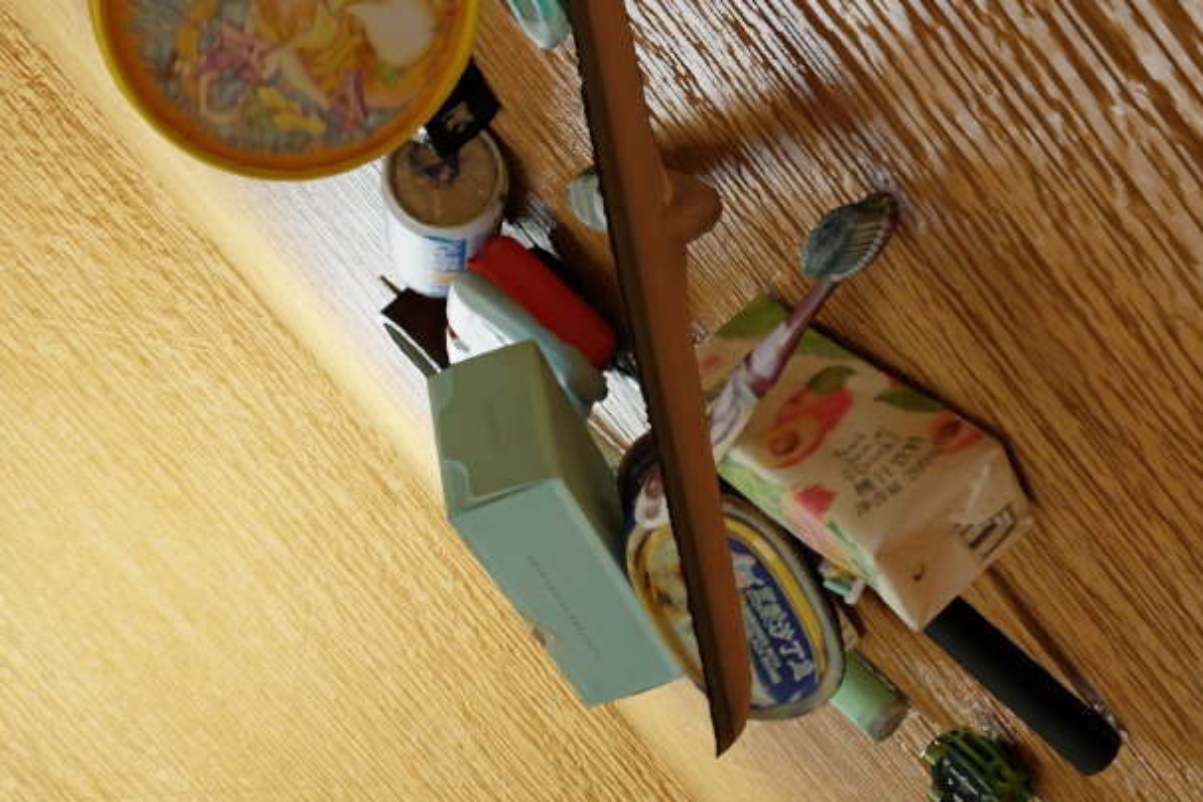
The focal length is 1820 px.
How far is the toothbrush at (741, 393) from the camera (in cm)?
52.4
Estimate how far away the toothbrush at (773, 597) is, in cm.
96.5
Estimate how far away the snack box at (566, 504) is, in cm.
77.3
